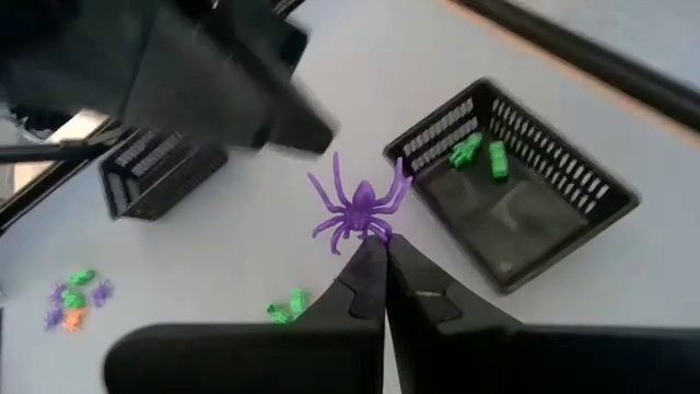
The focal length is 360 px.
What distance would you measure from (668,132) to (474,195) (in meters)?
0.16

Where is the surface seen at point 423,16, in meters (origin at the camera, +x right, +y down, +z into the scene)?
(0.096, -0.223, 0.443)

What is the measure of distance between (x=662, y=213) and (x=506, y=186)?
0.11 metres

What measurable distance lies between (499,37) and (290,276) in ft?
1.12

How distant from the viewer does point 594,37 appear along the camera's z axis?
0.35 m

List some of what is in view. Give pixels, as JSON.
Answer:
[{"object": "purple plastic spider", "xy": [358, 205]}]

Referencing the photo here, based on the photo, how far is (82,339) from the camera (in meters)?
0.41

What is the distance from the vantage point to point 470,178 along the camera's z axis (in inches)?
13.07

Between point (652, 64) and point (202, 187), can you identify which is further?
point (202, 187)

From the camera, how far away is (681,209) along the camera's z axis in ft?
0.87

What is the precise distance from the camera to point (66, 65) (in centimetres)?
9.5

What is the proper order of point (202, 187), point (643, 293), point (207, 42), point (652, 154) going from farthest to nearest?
point (202, 187) → point (652, 154) → point (643, 293) → point (207, 42)

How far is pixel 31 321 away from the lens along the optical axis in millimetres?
456

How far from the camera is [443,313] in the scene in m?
0.06

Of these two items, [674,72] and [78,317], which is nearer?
[674,72]

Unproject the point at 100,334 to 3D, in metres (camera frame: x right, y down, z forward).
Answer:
(-0.287, 0.162, 0.410)

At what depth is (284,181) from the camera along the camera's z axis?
41.0 centimetres

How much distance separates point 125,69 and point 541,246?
11.76 inches
